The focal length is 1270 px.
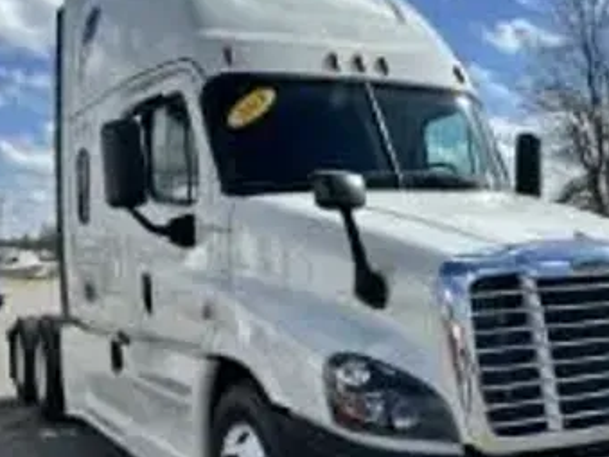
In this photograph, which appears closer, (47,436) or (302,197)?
(302,197)

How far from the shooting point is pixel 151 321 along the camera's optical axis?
24.5 ft

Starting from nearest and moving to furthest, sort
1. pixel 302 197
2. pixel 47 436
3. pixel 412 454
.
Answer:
pixel 412 454 < pixel 302 197 < pixel 47 436

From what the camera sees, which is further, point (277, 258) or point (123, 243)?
point (123, 243)

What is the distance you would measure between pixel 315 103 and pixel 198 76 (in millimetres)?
637

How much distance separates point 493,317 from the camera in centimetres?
509

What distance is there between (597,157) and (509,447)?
47.7m

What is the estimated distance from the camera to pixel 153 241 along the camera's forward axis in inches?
290

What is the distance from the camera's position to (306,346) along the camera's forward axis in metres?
5.37

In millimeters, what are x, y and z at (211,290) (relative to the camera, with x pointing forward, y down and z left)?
(6434, 315, 474)

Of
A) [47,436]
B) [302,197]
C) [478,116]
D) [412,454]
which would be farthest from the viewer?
[47,436]

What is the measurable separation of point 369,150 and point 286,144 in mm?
451

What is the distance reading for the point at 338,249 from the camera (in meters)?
5.55

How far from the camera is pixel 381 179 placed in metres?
6.53

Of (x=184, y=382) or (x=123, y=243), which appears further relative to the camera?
(x=123, y=243)

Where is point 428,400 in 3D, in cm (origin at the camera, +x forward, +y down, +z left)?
(507, 69, -50)

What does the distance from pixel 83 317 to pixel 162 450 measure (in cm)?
256

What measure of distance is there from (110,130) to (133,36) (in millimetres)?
1313

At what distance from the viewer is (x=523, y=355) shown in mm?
5126

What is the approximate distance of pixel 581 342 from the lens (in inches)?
206

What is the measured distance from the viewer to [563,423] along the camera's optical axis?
517 cm

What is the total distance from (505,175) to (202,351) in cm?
219

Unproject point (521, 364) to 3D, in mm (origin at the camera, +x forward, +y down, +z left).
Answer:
(5113, 551, -884)
